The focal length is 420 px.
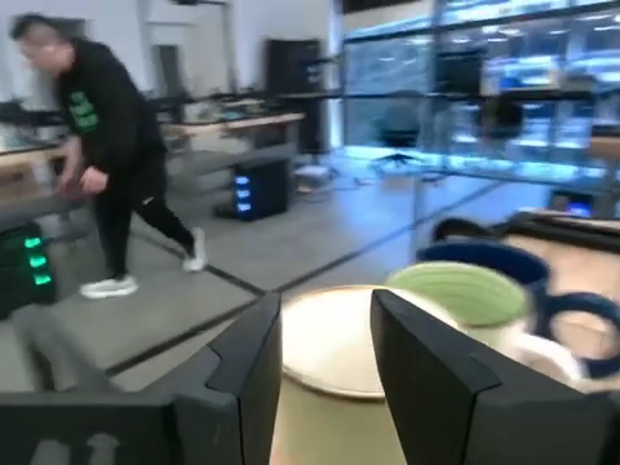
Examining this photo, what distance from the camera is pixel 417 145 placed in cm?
524.5

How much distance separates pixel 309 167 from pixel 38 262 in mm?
3217

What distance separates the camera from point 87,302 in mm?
2422

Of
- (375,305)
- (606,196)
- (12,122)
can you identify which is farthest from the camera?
(12,122)

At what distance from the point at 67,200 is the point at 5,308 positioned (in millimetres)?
745

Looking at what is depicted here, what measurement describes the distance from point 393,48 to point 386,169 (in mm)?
1462

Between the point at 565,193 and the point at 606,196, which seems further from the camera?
the point at 565,193

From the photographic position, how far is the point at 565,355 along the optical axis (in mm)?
241

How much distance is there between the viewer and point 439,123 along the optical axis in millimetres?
5057

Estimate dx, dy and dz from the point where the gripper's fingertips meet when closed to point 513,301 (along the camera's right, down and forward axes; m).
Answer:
(0.121, 0.022, 0.153)

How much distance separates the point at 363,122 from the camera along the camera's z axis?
18.548ft

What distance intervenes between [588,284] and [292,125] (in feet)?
11.670

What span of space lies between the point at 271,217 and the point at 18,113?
2.110 metres

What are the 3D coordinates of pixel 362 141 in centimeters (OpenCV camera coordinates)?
(69.8, -123.3, 573.8)

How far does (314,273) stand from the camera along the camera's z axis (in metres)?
2.756

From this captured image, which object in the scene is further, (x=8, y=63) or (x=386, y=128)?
(x=386, y=128)

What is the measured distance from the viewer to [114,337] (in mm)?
2057

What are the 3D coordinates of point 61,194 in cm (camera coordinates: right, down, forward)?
(-159.3, -24.5, 257.7)

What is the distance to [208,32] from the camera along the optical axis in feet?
16.130

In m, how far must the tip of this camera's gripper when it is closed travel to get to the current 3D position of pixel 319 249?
3.020

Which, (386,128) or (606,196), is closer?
(606,196)

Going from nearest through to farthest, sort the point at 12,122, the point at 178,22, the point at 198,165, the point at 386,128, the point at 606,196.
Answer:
the point at 606,196 → the point at 12,122 → the point at 198,165 → the point at 178,22 → the point at 386,128

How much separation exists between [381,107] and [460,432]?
5.678 meters

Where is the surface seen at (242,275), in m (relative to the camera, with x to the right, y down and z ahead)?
(-0.450, 0.285, 2.734)

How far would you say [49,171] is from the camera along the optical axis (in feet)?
8.834

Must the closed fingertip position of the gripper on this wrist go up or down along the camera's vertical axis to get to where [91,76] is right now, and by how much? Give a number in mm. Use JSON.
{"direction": "up", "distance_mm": 740}

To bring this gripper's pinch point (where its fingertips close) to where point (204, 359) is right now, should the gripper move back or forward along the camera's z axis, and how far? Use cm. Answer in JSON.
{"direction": "back", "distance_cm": 4.2}
